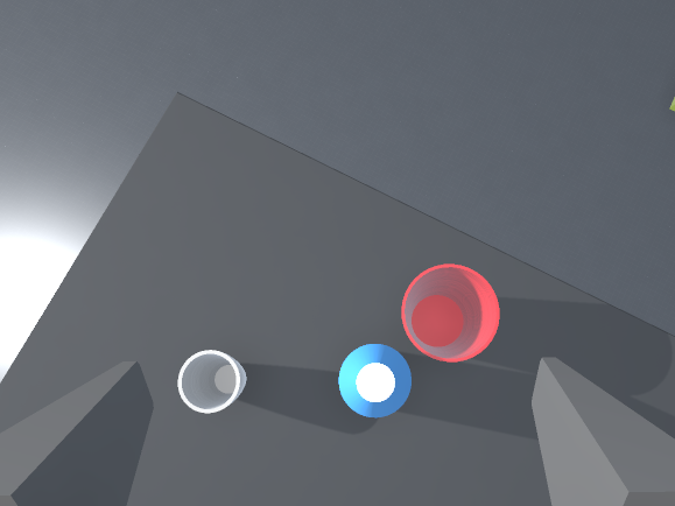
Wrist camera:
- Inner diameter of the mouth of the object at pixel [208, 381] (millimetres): 52
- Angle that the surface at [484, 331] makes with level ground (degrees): 82
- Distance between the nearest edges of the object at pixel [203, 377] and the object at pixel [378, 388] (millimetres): 98
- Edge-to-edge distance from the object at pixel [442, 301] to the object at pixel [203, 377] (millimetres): 166
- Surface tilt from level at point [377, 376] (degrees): 0
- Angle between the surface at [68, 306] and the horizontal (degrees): 0
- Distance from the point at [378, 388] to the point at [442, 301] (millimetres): 211
